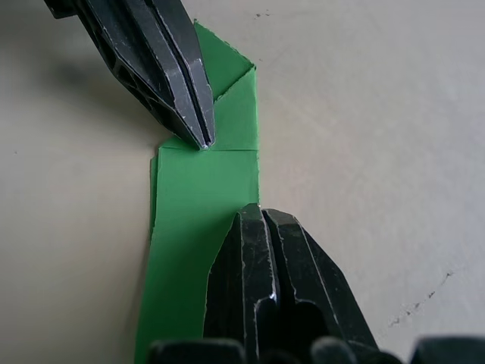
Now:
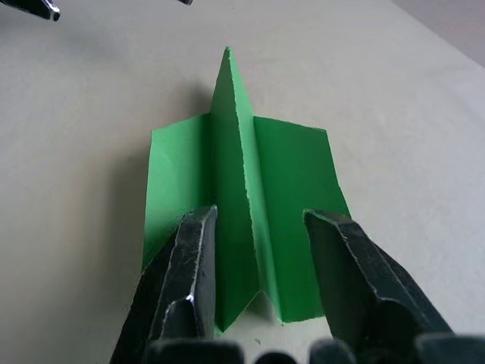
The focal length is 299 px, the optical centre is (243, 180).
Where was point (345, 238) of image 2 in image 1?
on the gripper
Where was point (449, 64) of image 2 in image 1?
out of view
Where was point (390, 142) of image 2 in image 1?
out of view
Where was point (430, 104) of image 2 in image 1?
out of view
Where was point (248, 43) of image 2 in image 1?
out of view
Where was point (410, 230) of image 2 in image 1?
out of view
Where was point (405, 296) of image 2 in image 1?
on the gripper
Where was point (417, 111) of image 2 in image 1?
out of view
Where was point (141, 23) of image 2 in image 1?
out of view
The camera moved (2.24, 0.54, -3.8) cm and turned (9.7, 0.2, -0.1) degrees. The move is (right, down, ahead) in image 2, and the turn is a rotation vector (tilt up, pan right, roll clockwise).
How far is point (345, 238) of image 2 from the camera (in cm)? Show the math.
Same point in image 1: it moves with the camera, so can't triangulate
Depth by eye: about 7.3 cm
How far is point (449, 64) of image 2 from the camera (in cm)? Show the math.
Same point in image 1: out of view, so can't triangulate
Depth by eye: about 22.6 cm
